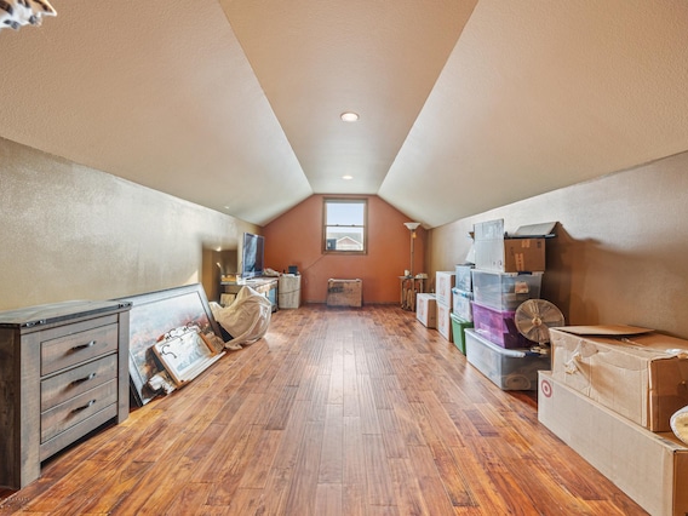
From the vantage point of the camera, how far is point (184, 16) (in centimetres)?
145

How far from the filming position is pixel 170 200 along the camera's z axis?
10.7ft

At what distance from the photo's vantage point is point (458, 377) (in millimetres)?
2722

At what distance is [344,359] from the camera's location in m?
3.16

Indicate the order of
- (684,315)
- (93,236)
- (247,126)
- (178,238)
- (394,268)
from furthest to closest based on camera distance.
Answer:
1. (394,268)
2. (178,238)
3. (247,126)
4. (93,236)
5. (684,315)

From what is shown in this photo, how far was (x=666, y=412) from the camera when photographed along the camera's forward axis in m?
1.31

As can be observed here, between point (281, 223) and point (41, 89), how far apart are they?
212 inches

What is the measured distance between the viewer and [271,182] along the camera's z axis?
176 inches

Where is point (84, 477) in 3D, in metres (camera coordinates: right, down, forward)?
(-1.22, 1.03, 1.44)

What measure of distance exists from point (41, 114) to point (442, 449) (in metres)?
2.81

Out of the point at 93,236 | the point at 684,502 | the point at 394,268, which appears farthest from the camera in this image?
the point at 394,268

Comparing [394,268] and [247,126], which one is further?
[394,268]

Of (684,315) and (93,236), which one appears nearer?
(684,315)

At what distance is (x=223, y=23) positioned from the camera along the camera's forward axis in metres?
1.58

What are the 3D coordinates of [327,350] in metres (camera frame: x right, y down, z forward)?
(-0.18, 1.05, 3.44)

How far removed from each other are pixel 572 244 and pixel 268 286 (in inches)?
166

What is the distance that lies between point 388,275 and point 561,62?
5530mm

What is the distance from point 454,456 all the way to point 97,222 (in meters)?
2.87

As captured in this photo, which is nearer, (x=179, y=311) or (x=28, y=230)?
(x=28, y=230)

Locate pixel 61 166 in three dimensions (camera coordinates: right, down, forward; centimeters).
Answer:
(-186, -60, 201)

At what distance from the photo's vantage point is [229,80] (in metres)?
2.03

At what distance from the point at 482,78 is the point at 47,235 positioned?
2.90 metres

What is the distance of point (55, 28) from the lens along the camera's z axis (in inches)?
50.1
